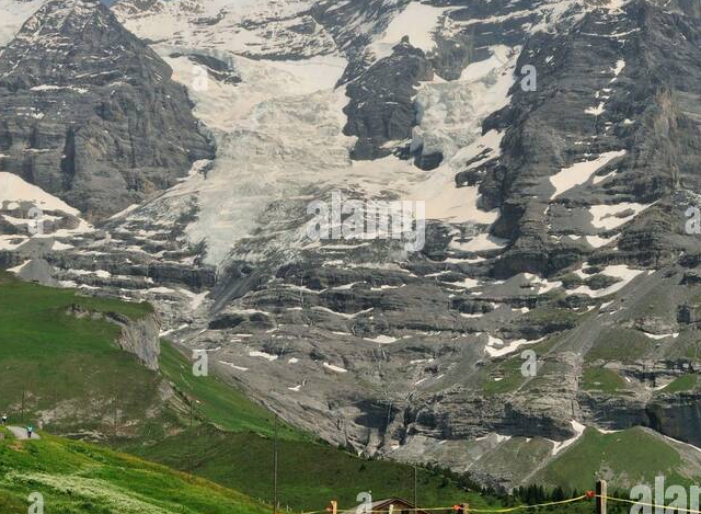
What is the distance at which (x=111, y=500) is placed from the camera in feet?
261

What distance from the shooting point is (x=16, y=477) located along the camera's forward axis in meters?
75.7

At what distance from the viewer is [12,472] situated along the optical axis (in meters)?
77.2

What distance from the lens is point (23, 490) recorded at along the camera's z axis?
236 ft
